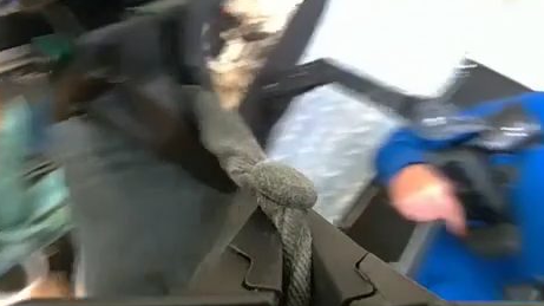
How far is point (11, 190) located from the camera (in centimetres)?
38.6

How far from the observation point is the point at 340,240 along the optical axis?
0.266 ft

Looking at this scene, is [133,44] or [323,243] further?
[133,44]

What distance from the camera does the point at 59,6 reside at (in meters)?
0.15

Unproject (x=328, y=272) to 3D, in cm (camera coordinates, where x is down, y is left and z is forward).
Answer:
(2.2, -1.0, 6.9)

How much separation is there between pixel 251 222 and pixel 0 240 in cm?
40.4

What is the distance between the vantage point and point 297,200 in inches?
3.55

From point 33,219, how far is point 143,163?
302 mm

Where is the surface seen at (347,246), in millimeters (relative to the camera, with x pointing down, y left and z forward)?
(19, -15, 78)

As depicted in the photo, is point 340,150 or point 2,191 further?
point 340,150

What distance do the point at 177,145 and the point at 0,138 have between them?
1.155 feet

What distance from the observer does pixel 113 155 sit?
17.1 centimetres

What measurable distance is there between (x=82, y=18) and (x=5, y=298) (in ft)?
1.27

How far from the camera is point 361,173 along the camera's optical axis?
7.346 feet

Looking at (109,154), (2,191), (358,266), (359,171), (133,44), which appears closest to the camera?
(358,266)

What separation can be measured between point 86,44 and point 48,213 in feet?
1.09

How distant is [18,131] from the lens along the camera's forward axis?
420 mm

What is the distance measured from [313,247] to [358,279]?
16 mm

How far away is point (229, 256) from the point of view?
72 mm

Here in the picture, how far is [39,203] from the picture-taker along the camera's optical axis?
404mm

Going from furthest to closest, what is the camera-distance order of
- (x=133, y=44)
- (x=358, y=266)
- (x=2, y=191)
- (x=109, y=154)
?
(x=2, y=191) → (x=109, y=154) → (x=133, y=44) → (x=358, y=266)

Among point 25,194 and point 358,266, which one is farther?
point 25,194

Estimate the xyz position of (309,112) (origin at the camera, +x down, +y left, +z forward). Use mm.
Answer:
(-245, -230, 2356)
